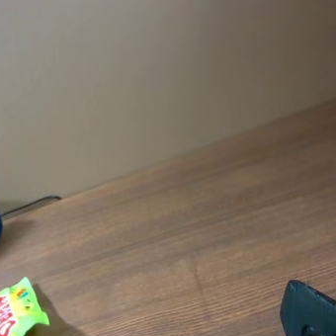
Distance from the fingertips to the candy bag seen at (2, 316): 0.308 meters.
